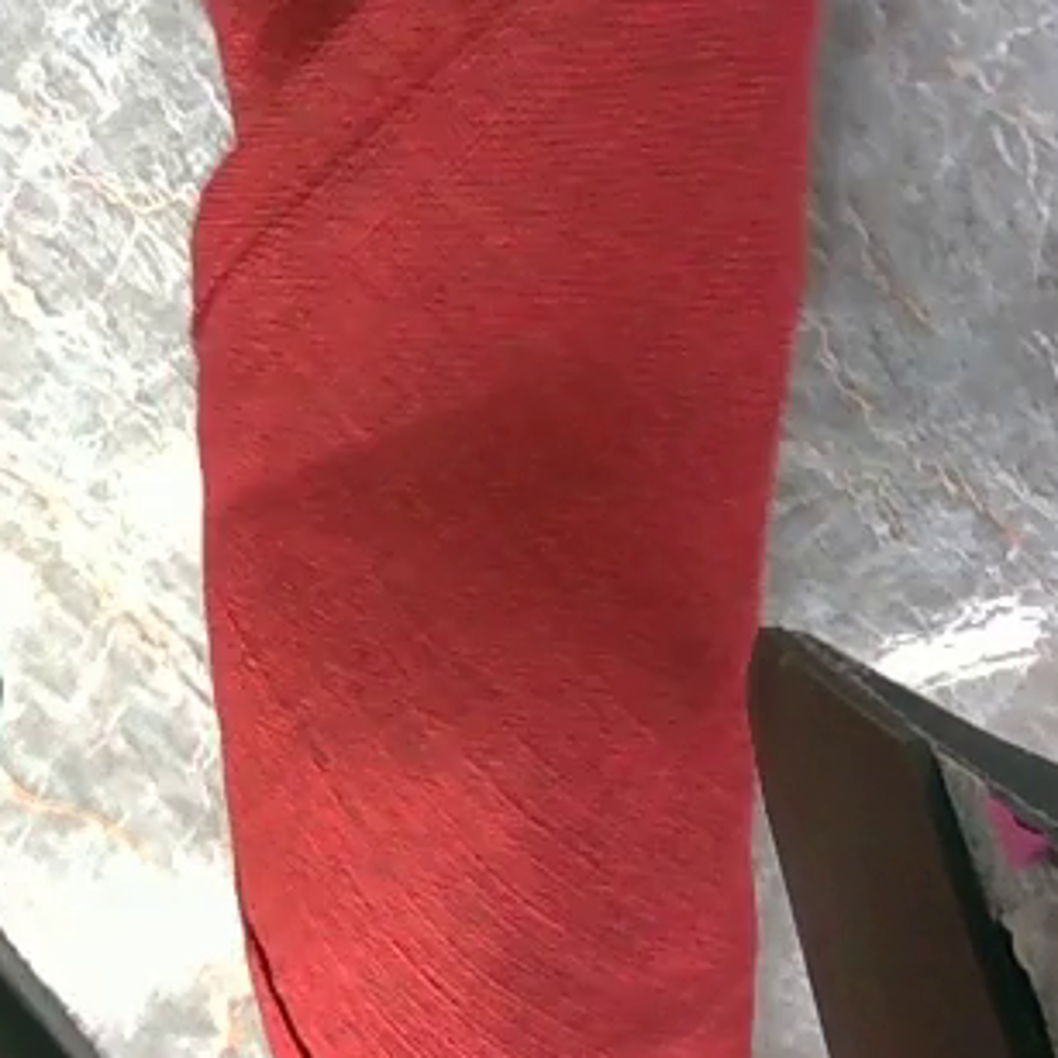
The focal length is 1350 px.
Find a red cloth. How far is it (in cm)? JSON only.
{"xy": [504, 229], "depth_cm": 14.1}
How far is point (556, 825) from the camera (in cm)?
16.3
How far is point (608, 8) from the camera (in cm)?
13.3
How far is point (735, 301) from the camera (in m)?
0.147
